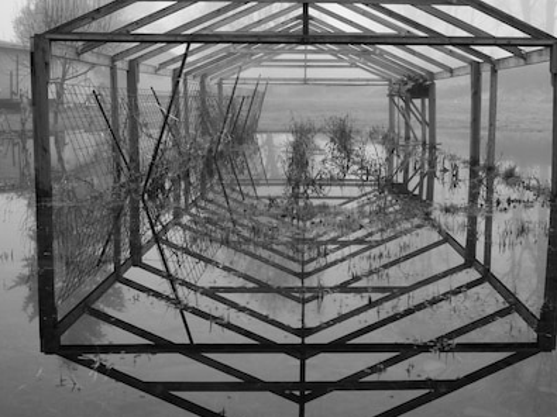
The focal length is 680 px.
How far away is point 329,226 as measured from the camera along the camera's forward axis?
756 cm

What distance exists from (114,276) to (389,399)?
2995mm

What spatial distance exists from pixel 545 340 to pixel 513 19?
5419 millimetres

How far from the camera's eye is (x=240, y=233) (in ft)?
23.8

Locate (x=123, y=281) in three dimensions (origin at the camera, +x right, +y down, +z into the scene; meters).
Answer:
(-1.24, 0.58, 5.56)

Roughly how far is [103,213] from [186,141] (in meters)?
6.71

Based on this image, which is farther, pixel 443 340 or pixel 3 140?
pixel 3 140

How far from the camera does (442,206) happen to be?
29.9 ft

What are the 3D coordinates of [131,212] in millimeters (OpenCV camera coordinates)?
(-1851, 42, 8748)

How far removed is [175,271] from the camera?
5829mm

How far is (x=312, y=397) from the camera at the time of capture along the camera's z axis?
3432mm

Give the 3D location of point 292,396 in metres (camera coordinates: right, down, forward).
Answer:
(0.07, 0.93, 3.41)

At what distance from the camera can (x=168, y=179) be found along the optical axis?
38.8 ft

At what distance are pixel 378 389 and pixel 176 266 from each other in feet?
9.35

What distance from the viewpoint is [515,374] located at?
3.70 meters

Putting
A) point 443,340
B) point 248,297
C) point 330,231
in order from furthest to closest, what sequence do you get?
point 330,231 → point 248,297 → point 443,340

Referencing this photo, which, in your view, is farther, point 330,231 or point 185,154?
point 185,154

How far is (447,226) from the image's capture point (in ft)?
25.4

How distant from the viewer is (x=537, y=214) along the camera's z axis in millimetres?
8560

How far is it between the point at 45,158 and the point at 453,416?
681 cm

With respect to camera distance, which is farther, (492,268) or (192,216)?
(192,216)

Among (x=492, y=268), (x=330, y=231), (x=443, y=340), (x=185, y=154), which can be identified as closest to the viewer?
(x=443, y=340)

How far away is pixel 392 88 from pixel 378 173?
7352 mm
